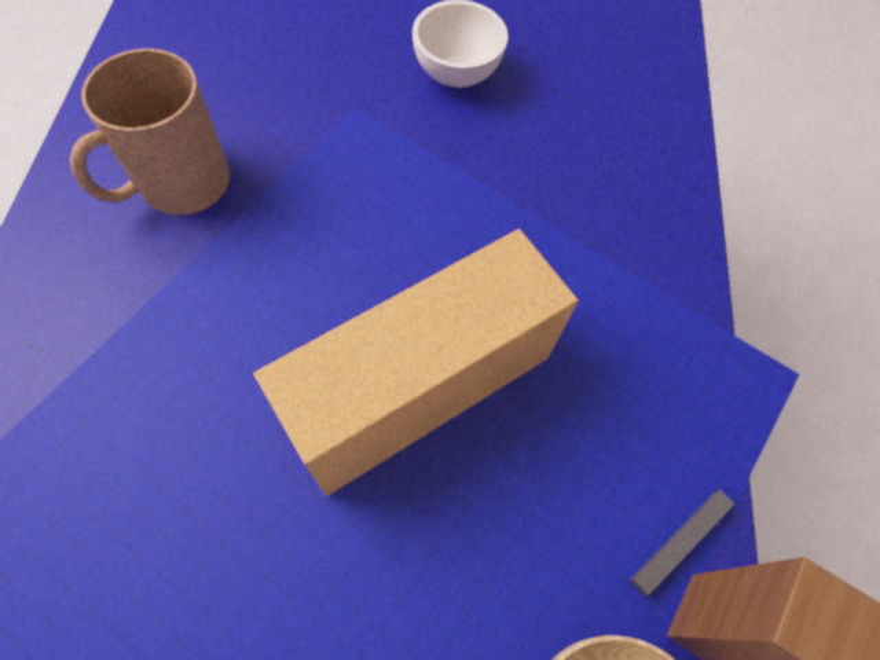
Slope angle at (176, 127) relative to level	90 deg
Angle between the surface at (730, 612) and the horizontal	90 deg
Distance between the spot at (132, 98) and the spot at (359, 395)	31.6 cm
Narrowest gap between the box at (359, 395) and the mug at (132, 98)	19.5 cm
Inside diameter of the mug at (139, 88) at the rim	7.3 cm
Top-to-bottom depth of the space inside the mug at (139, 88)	9.4 cm
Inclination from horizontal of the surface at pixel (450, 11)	83 deg
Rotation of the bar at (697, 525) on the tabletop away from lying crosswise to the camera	40 deg
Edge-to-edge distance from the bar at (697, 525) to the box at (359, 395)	14.6 cm
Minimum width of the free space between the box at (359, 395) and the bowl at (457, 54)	20.1 cm
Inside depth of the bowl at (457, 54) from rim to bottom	4.1 cm
